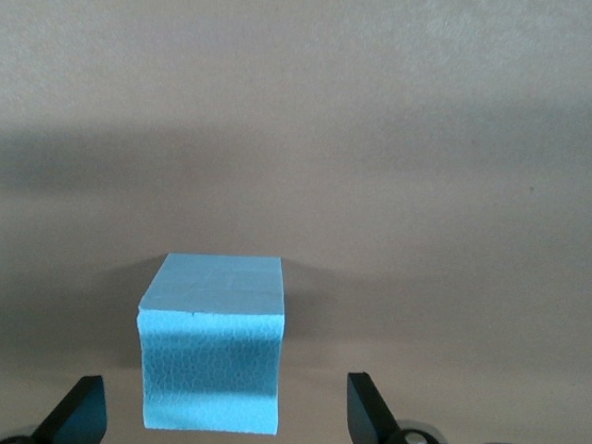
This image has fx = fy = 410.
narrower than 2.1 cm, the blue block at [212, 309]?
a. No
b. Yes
a. No
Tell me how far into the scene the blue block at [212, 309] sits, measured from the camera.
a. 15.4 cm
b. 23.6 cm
a. 15.4 cm
